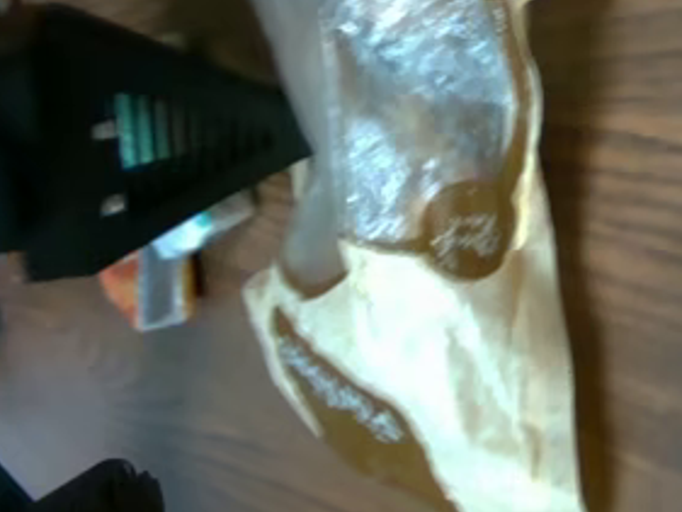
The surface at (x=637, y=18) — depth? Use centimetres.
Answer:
15.7
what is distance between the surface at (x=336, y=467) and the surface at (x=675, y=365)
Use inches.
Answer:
7.3
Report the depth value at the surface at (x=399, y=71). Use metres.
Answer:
0.170
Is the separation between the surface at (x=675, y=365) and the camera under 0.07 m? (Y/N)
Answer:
N.
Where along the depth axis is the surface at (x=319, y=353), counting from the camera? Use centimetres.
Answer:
23.0
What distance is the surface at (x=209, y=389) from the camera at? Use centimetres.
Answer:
41.5
